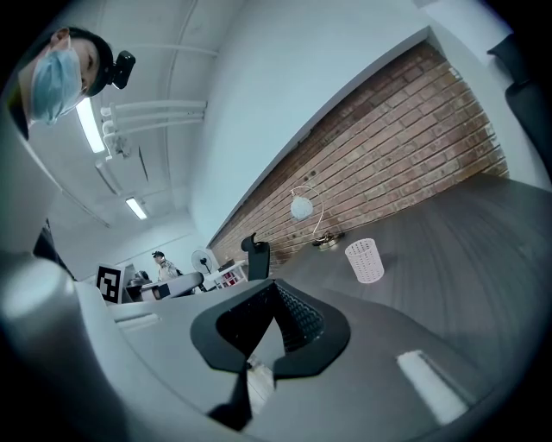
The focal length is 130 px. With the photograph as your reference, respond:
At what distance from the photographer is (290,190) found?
3.324 ft

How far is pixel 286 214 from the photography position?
1124mm

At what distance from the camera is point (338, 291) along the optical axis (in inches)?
13.13

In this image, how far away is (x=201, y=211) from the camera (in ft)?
8.657

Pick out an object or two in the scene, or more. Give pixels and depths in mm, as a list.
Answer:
- lamp (304, 210): 724 mm
- pen holder (364, 262): 286 mm

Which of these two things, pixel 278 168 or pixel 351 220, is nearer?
pixel 351 220

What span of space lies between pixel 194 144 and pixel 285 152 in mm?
1916

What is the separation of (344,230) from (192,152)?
263.1cm

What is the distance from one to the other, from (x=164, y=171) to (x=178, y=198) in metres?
1.288

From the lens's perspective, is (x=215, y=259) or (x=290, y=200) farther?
(x=215, y=259)

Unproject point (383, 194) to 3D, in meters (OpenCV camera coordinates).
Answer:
(0.574, -0.120, 0.577)

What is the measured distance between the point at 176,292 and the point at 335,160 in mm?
873

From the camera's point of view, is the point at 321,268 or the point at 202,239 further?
the point at 202,239

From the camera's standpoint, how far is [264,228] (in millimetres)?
1421

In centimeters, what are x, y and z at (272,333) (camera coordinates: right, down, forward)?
(-0.9, 33.0, 29.6)

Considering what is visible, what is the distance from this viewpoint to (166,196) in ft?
9.319

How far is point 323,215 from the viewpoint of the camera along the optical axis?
0.884 metres

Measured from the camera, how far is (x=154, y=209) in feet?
9.856
